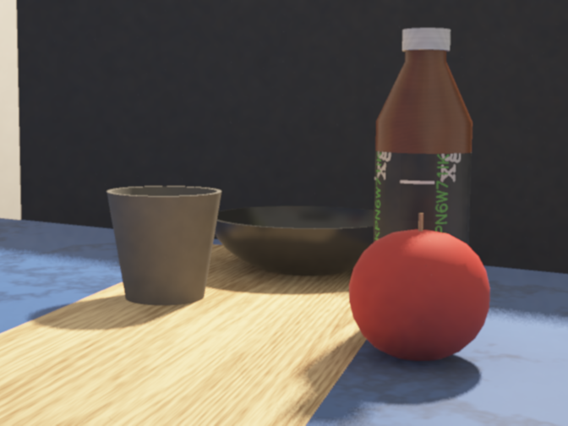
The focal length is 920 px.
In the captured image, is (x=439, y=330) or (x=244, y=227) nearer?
(x=439, y=330)

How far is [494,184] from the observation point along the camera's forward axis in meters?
0.940

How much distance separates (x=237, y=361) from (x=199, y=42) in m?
0.661

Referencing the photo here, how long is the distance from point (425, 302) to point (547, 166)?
0.469 m

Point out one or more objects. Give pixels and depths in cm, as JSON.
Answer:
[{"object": "bowl", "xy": [297, 243], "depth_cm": 73.7}, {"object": "cup", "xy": [164, 241], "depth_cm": 64.9}]

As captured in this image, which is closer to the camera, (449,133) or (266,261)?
(449,133)

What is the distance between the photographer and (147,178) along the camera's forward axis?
116.9 cm

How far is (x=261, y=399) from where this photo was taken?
0.452m

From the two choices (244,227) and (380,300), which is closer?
(380,300)

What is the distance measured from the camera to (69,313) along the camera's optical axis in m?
0.634

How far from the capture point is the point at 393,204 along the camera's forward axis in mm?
581

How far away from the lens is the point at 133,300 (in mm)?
669

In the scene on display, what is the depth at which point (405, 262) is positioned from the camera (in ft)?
1.633

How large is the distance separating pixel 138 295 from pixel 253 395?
0.750 ft

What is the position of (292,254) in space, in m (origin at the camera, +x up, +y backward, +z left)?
(-0.034, -0.746, -0.006)

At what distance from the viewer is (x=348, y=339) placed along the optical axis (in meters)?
0.571

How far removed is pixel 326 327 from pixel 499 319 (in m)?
0.124

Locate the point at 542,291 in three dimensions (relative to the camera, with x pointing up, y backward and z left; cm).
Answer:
(-6.2, -73.3, -20.4)
